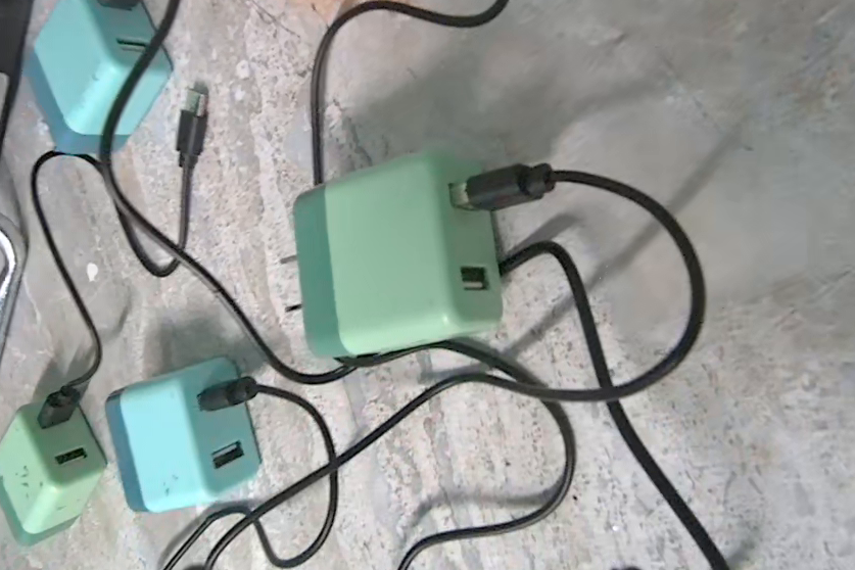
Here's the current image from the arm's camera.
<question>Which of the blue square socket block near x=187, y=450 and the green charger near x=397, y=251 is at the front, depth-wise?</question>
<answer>The green charger</answer>
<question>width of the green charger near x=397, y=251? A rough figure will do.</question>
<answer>50 mm</answer>
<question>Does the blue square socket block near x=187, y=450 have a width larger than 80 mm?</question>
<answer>No</answer>
